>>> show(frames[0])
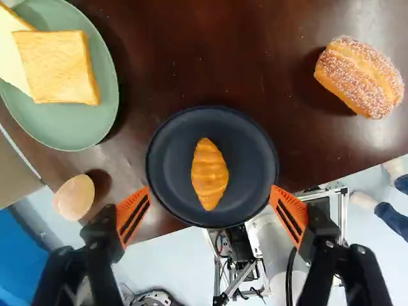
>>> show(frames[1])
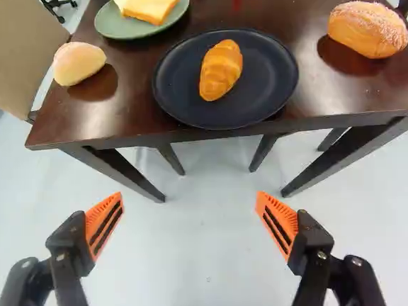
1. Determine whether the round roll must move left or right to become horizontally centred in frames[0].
Left
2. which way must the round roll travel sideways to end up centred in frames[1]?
Right
